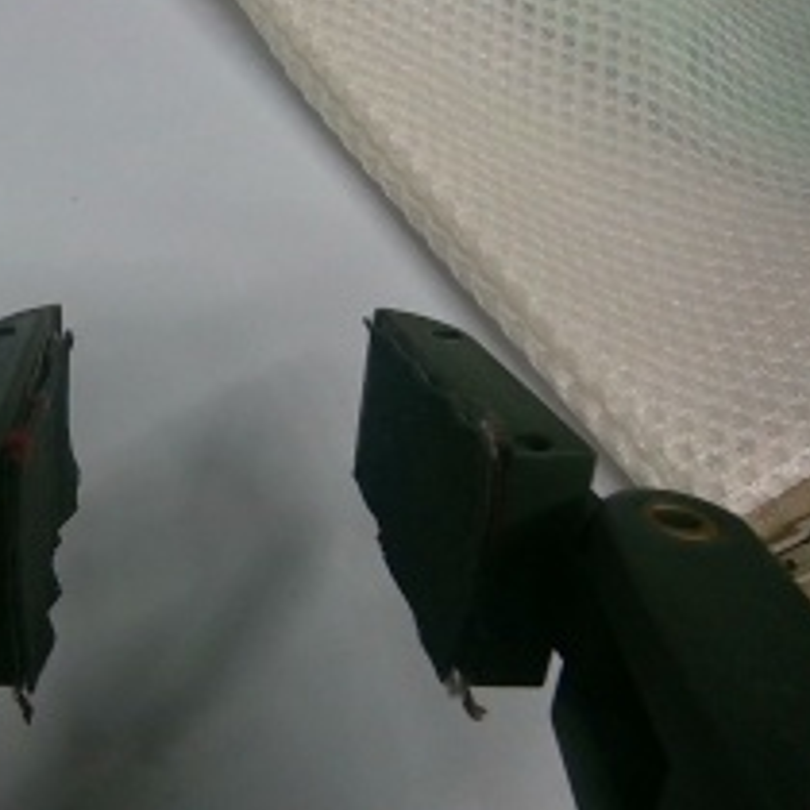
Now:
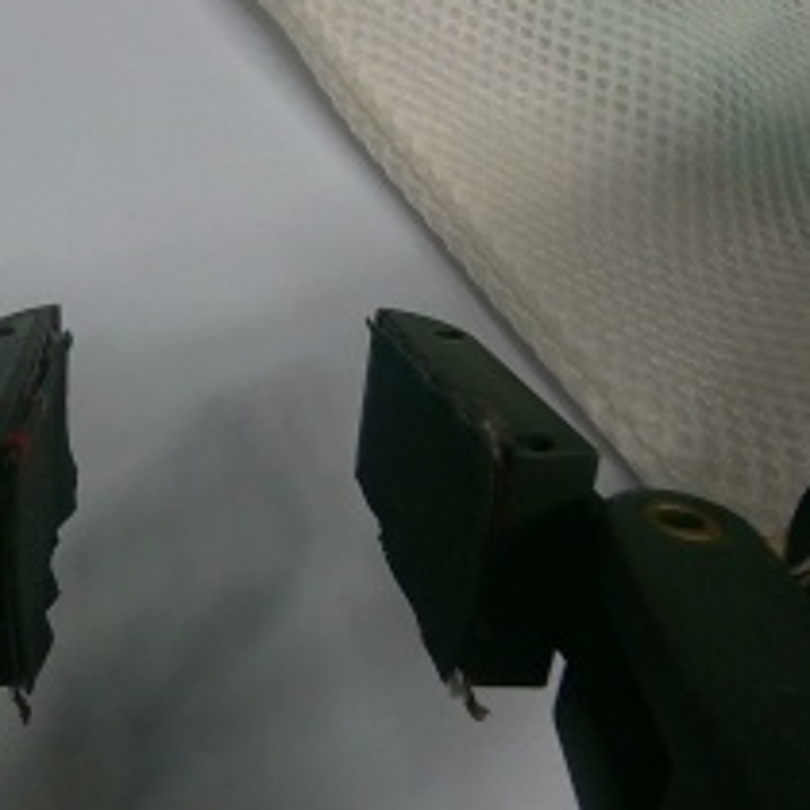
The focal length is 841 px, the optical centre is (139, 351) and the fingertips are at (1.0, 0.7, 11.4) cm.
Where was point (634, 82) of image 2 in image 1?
[603, 39]
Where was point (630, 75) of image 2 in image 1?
[599, 31]
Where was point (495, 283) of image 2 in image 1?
[456, 254]
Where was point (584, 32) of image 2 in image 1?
out of view
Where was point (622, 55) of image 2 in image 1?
[591, 11]
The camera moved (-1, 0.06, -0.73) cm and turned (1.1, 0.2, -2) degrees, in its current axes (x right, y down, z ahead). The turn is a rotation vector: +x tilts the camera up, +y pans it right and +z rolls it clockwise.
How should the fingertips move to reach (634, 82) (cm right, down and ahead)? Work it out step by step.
Same point in image 1: (603, 39)
Lens distortion: small
Corrected for the turn = (603, 39) rotated by (-1.1, -0.2, 2) degrees = (606, 74)
Shift in x = 606 − 634 = -28 px
Pixels from centre = 606 − 139 = 467 px
Depth = (focal length × move right − pixels from centre × move ahead) / shift = (841 × (-1) − 467 × (-0.73)) / (-28) = (-841 − (-340.91)) / (-28) = -500.09 / (-28) = 17.9 cm
Right of the camera ≈ 10.7 cm
Down from the camera ≈ -5.8 cm
Offset = (right, down, depth) − fingertips = (10.7, -5.8, 17.9) − (1.0, 0.7, 11.4) = (9.7, -6.5, 6.5) cm
Would closing now pinch that exact spot? no
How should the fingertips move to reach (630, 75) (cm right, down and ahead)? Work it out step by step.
Same point in image 1: (599, 31)
Lens distortion: small
Corrected for the turn = (599, 31) rotated by (-1.1, -0.2, 2) degrees = (603, 66)
Shift in x = 603 − 630 = -27 px
Pixels from centre = 603 − 139 = 464 px
Depth = (focal length × move right − pixels from centre × move ahead) / shift = (841 × (-1) − 464 × (-0.73)) / (-27) = (-841 − (-338.72)) / (-27) = -502.28 / (-27) = 18.6 cm
Right of the camera ≈ 11.0 cm
Down from the camera ≈ -6.2 cm
Offset = (right, down, depth) − fingertips = (11.0, -6.2, 18.6) − (1.0, 0.7, 11.4) = (10.0, -6.9, 7.2) cm
Would closing now pinch that exact spot? no
